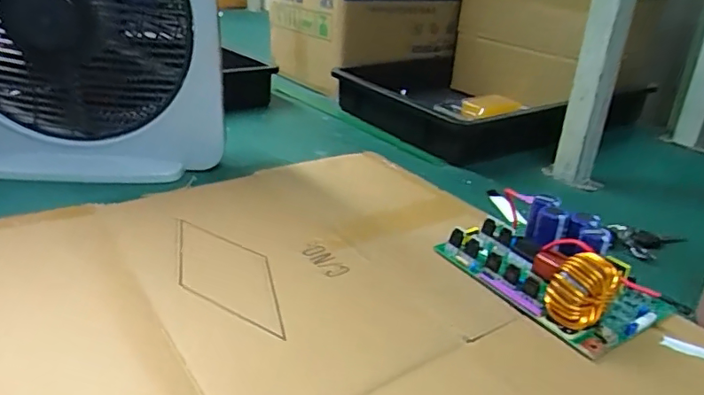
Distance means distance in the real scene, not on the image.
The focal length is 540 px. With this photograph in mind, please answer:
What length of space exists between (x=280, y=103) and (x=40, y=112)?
1.480 ft

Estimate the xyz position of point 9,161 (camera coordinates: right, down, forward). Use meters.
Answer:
(-0.449, -0.047, 0.706)

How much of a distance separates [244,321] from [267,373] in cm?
6.3

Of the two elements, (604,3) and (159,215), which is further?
(604,3)

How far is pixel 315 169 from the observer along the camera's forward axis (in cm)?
73.2

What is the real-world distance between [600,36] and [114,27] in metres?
0.652

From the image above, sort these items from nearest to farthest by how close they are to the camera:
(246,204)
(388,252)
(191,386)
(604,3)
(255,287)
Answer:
(191,386) → (255,287) → (388,252) → (246,204) → (604,3)

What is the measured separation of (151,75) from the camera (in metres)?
0.673

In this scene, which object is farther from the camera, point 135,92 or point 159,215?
point 135,92

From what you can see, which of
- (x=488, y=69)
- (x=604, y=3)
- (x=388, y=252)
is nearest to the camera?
(x=388, y=252)

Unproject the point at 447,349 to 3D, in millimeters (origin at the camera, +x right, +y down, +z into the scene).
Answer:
(78, 124, 441)

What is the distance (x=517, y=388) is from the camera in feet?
1.323

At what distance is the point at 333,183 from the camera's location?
69.3 centimetres

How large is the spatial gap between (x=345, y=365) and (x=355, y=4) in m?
0.746

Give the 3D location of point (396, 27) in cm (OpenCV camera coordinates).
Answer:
(8.7, -33.1, 104.5)

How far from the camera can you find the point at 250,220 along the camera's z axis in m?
0.602

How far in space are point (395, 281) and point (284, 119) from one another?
1.662 ft

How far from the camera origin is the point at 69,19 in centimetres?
63.1

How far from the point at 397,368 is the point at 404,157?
45.0 cm

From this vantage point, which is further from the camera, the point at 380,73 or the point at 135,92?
the point at 380,73

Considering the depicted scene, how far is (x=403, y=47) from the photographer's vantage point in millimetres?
1076

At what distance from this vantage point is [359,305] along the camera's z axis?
0.487 m

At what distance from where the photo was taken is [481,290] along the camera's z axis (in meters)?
0.515
